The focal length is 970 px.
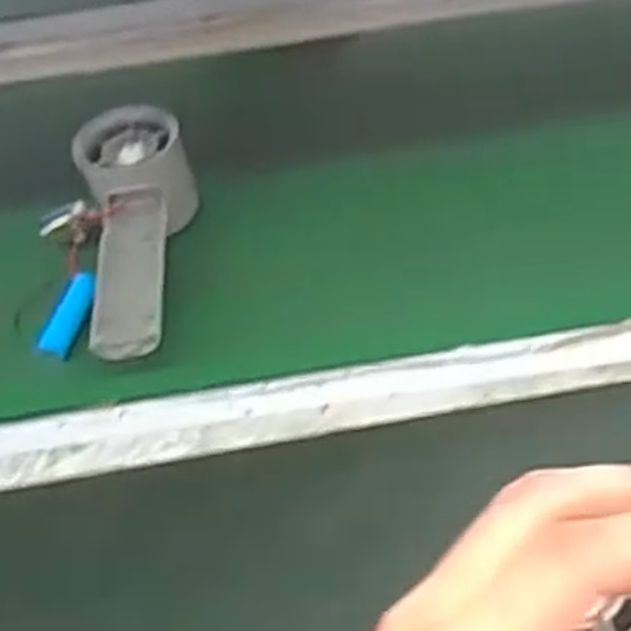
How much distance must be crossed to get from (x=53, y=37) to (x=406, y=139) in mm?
261

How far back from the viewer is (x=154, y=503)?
0.44 metres

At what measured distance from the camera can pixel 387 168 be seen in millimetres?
712

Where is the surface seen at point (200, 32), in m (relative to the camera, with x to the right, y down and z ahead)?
(-0.081, -0.206, 0.746)

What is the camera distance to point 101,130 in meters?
0.57

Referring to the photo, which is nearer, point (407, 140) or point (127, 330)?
point (127, 330)

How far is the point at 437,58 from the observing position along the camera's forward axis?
71.0 cm

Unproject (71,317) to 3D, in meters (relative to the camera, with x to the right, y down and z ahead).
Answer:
(-0.124, 0.002, 0.533)

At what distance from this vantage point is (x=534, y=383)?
0.47 meters

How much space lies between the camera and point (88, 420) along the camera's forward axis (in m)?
0.50

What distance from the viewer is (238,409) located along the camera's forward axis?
48.2 centimetres

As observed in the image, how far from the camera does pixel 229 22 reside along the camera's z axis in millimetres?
751

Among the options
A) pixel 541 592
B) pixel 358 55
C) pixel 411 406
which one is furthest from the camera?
pixel 358 55

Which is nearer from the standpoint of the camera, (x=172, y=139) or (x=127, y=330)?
(x=127, y=330)

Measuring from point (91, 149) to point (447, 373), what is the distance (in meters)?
0.24

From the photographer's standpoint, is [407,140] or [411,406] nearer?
[411,406]

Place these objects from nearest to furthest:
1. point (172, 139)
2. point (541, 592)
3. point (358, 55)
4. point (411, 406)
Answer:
point (541, 592)
point (411, 406)
point (172, 139)
point (358, 55)

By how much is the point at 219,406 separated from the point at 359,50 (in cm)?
32.3

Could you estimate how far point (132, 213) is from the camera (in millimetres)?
553

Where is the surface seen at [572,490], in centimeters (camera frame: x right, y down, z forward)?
(6.3, 4.3, 23.1)

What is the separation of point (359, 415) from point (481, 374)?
63mm

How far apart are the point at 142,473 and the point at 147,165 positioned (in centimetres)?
19.5

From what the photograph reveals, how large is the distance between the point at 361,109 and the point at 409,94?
0.04 metres
